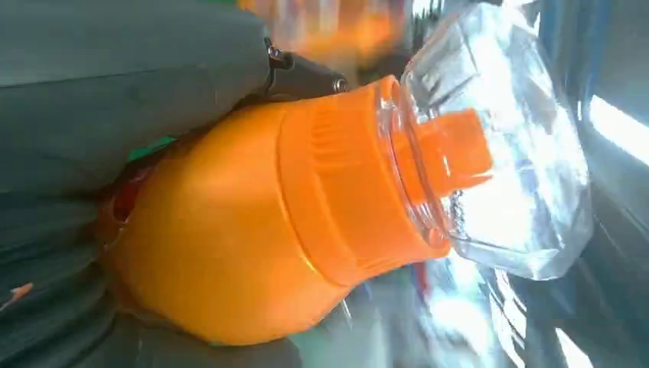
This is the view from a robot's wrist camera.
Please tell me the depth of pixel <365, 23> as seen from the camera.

56.4 cm

